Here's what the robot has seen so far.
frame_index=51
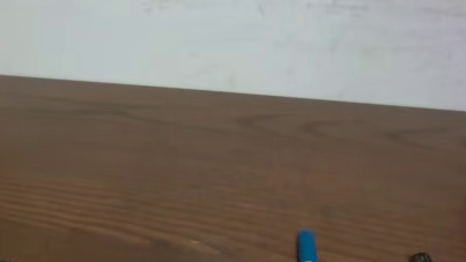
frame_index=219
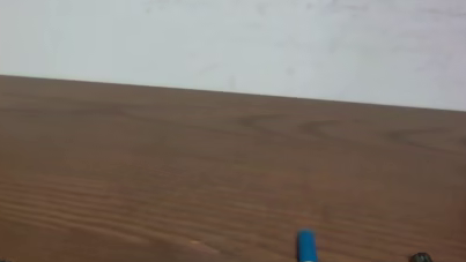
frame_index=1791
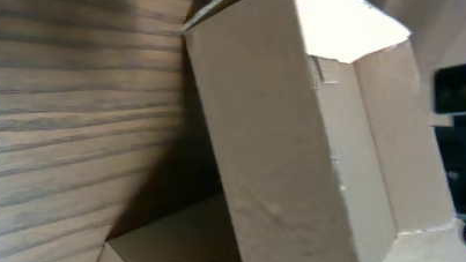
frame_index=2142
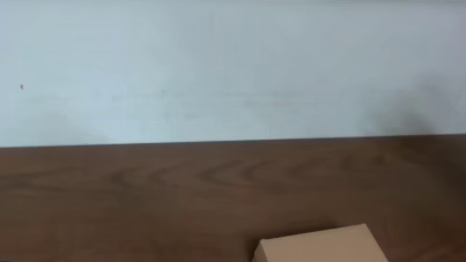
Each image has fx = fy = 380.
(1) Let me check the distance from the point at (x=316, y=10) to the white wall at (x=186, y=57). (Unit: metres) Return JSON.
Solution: {"result_m": 0.253}
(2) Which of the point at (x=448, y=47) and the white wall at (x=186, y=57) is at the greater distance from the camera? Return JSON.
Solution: {"result": "point at (x=448, y=47)"}
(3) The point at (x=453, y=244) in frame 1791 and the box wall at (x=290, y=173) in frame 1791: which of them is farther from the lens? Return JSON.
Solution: {"result": "point at (x=453, y=244) in frame 1791"}
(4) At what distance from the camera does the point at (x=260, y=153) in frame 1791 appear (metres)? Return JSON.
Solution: {"result_m": 0.109}
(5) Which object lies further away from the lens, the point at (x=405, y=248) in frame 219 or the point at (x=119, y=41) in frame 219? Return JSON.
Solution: {"result": "point at (x=119, y=41) in frame 219"}
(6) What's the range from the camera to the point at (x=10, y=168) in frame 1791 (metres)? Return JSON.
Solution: {"result_m": 0.099}
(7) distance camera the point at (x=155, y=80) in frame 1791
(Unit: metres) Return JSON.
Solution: {"result_m": 0.129}
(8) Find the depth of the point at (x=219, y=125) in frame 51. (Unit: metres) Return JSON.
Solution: {"result_m": 0.534}
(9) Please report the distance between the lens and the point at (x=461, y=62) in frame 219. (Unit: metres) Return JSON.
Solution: {"result_m": 0.578}
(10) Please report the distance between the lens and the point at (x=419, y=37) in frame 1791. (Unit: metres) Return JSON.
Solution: {"result_m": 0.468}
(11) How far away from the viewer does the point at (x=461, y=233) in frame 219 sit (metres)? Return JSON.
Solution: {"result_m": 0.367}
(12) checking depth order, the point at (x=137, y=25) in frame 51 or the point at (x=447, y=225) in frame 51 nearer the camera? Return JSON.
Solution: {"result": "point at (x=447, y=225) in frame 51"}
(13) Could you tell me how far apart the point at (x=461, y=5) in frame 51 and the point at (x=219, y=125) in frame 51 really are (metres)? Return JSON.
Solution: {"result_m": 0.359}
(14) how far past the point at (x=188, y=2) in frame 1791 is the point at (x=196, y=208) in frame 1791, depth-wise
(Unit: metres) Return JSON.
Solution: {"result_m": 0.090}
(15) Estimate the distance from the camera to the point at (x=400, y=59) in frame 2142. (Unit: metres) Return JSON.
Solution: {"result_m": 0.838}
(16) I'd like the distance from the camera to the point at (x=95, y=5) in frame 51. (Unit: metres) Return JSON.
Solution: {"result_m": 0.597}
